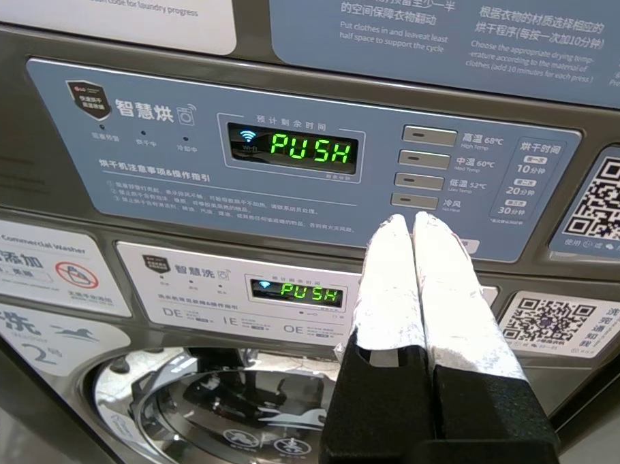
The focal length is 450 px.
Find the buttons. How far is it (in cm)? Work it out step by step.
Pixel: (428, 136)
Edges: (403, 132), (456, 139)
Apparent span = √((456 - 403)² + (139 - 132)²) = 53 px
Real span ≈ 2.7 cm
Depth = focal length · real span / apparent span = 450 · 2.7 / 53 = 22.9 cm
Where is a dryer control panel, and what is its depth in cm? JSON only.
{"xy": [161, 170], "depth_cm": 25.6}
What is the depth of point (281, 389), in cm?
52.7
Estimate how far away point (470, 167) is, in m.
0.243
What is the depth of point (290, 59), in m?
0.202
